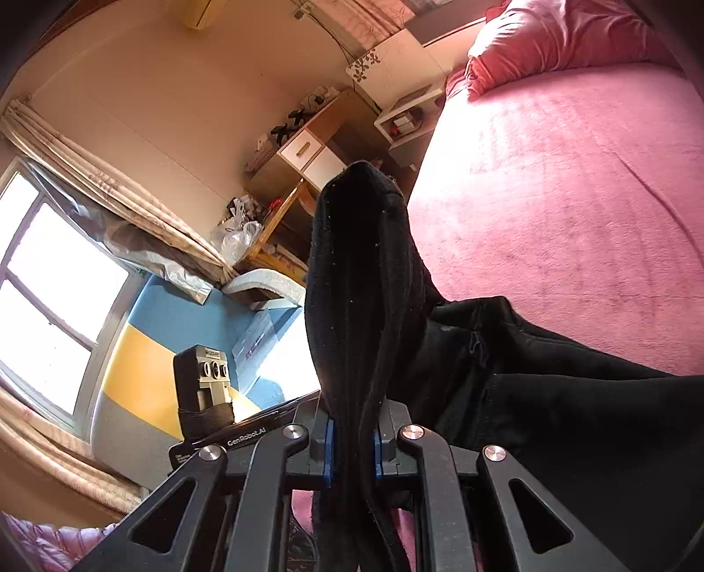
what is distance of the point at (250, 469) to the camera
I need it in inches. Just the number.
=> 2.4
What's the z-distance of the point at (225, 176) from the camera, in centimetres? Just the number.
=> 154.4
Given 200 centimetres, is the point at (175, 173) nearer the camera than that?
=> Yes.
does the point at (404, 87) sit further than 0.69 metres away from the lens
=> Yes.
